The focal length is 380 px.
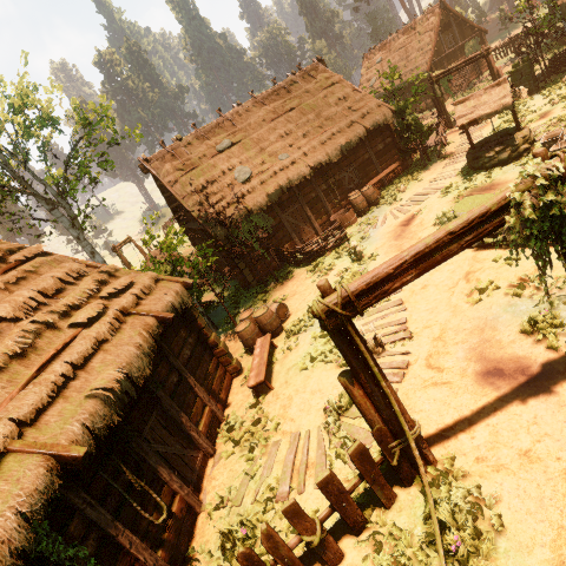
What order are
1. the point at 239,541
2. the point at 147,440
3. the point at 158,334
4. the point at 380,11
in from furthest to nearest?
the point at 380,11 > the point at 158,334 > the point at 147,440 > the point at 239,541

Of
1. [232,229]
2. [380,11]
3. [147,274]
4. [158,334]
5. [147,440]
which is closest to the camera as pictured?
[147,440]

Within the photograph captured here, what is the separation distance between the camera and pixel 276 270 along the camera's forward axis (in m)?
19.4

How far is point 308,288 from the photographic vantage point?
1536 centimetres

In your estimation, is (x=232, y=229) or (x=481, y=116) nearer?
(x=481, y=116)

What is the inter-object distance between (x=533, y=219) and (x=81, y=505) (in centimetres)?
781

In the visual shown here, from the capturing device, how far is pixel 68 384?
23.7ft

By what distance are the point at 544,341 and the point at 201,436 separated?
25.8ft

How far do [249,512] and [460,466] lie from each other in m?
4.20

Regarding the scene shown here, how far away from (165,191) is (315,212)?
8919 mm

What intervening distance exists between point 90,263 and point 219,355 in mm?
4644

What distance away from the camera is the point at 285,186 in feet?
61.8

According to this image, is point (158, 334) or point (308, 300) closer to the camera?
point (158, 334)

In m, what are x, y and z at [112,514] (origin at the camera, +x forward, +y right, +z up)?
(6.71, -2.83, -3.89)

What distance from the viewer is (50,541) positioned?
5664 millimetres

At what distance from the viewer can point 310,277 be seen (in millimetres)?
15929

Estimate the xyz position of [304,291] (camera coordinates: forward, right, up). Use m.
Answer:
(15.31, 0.94, -0.33)

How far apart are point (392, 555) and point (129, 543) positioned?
430cm

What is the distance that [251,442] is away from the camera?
29.9 feet

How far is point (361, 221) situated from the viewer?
731 inches

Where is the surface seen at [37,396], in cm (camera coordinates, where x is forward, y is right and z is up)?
(663, -403, -187)

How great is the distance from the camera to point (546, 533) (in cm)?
464

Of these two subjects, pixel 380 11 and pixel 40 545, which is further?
pixel 380 11
